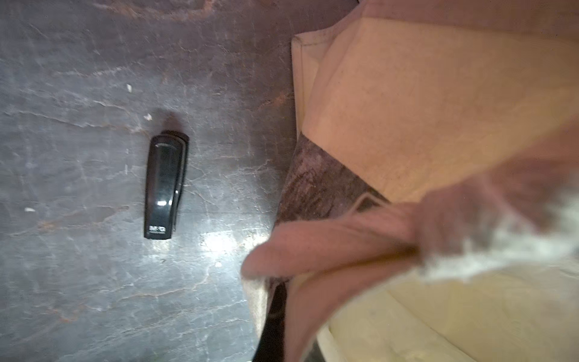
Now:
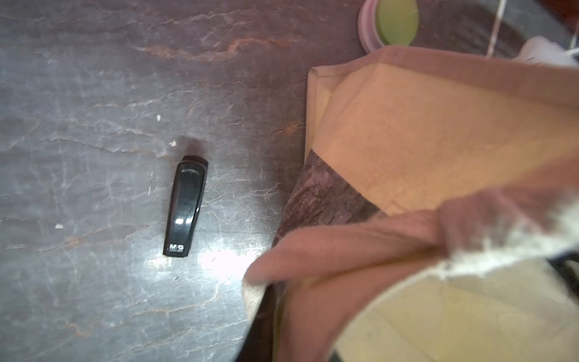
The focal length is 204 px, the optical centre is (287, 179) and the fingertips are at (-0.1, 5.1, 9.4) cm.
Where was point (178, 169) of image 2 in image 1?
[152, 143]
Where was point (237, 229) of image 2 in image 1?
[225, 210]
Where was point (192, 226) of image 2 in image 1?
[173, 206]
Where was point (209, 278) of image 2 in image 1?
[198, 261]
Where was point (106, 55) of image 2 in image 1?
[61, 13]
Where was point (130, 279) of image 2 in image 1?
[114, 263]
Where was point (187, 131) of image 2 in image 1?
[163, 103]
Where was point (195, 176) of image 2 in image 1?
[171, 151]
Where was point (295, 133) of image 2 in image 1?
[285, 104]
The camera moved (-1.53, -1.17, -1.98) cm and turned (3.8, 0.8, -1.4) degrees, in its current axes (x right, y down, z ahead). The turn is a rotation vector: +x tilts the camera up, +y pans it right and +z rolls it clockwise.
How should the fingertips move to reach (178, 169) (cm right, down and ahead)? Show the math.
Match in image 1: (152, 143)
Lens distortion: small
Corrected for the turn = (152, 143) rotated by (-3.8, -0.8, 1.4) degrees = (150, 153)
Shift in x = 150 - 178 = -28 px
Pixels from centre = 150 - 287 = -137 px
Depth = (focal length · move right - pixels from centre · move ahead) / shift = (204 · (-1.53) - (-137) · (-1.98)) / (-28) = (-312.12 - 271.26) / (-28) = -583.38 / (-28) = 20.8 cm
Right of the camera = (x - centre x) · depth / focal length = (178 - 287) · 20.8 / 204 = -11.1 cm
Down from the camera = (y - centre y) · depth / focal length = (169 - 179) · 20.8 / 204 = -1.0 cm
From the fingertips = (right, down, depth) - fingertips = (-11.1, -1.0, 20.8) - (-0.1, 5.1, 9.4) = (-11.0, -6.1, 11.4) cm
Between the fingers? no
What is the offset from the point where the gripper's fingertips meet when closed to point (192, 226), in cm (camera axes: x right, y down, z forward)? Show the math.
Match in image 1: (173, 206)
Lens distortion: small
Corrected for the turn = (173, 206) rotated by (-3.8, -0.8, 1.4) degrees = (167, 217)
Shift in x = 167 - 192 = -25 px
Pixels from centre = 167 - 287 = -120 px
Depth = (focal length · move right - pixels from centre · move ahead) / shift = (204 · (-1.53) - (-120) · (-1.98)) / (-25) = (-312.12 - 237.6) / (-25) = -549.72 / (-25) = 22.0 cm
Right of the camera ≈ -10.2 cm
Down from the camera ≈ 4.7 cm
From the fingertips = (right, down, depth) - fingertips = (-10.2, 4.7, 22.0) - (-0.1, 5.1, 9.4) = (-10.1, -0.4, 12.6) cm
Between the fingers? no
